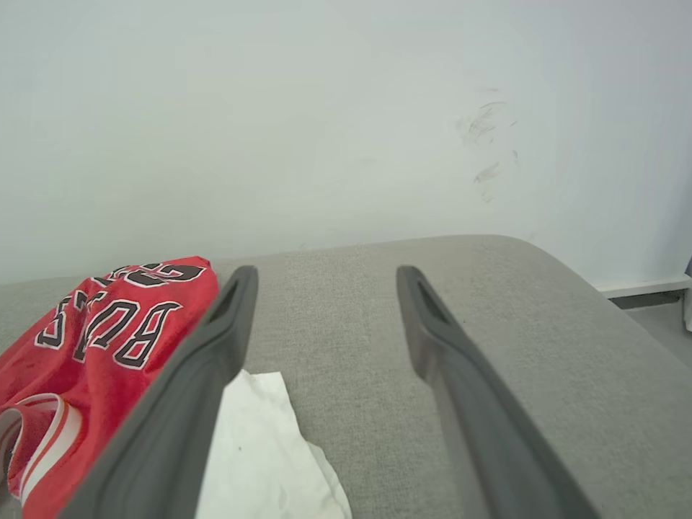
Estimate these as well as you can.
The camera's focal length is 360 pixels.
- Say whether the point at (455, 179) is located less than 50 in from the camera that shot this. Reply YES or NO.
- YES
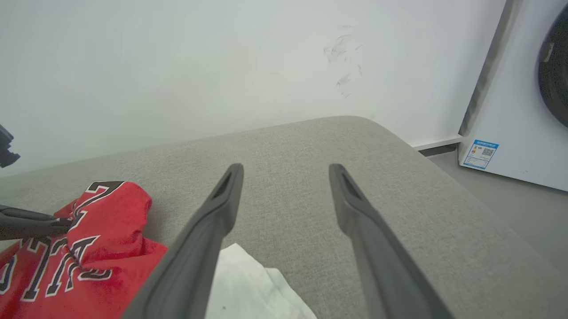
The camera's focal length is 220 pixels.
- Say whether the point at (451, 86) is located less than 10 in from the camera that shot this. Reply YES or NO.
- NO
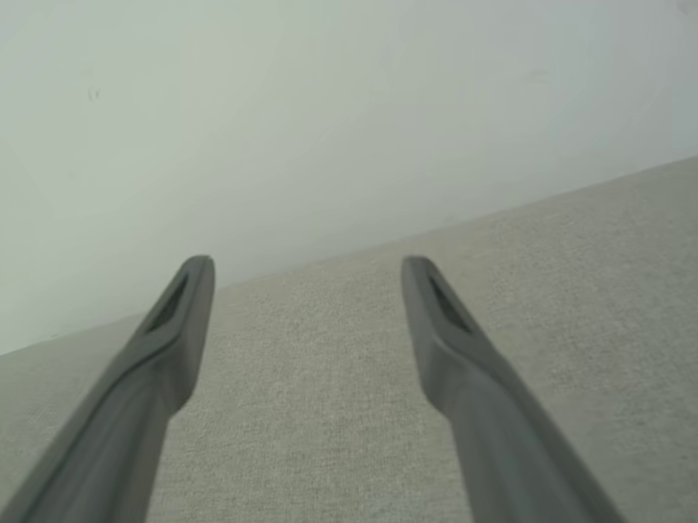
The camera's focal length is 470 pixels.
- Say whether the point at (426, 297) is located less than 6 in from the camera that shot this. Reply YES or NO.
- YES
